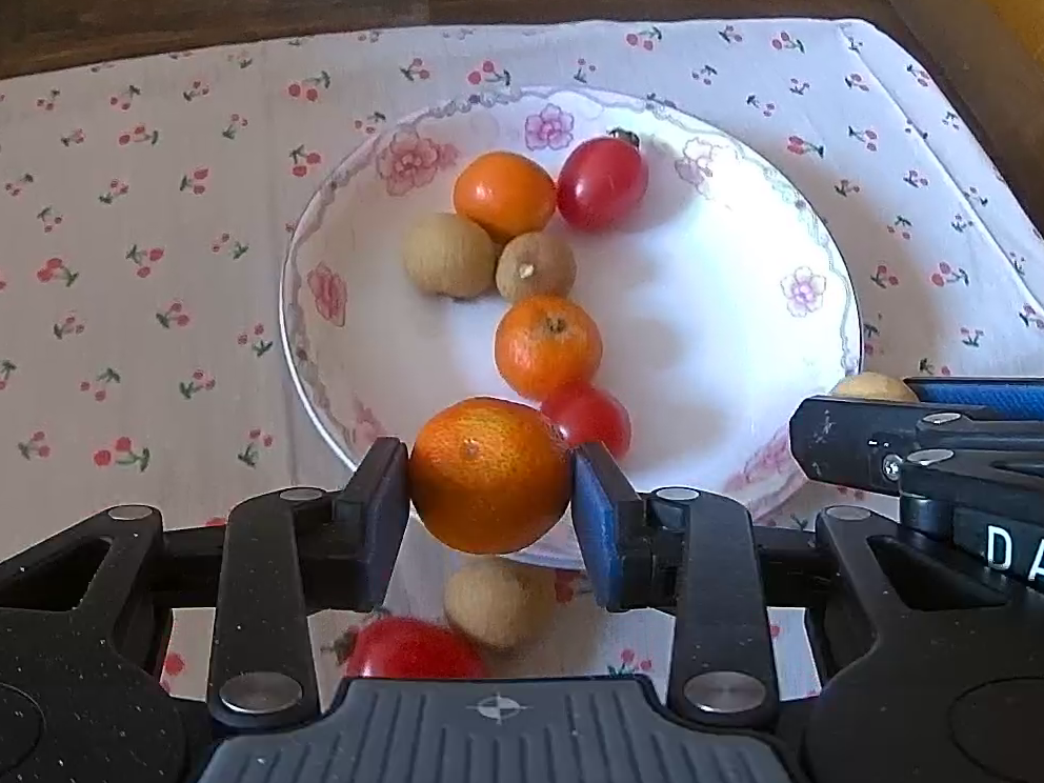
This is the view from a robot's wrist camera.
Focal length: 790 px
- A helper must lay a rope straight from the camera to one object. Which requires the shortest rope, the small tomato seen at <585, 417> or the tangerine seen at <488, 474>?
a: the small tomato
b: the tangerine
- b
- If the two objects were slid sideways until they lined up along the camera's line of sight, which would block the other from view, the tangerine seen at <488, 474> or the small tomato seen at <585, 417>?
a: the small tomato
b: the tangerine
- b
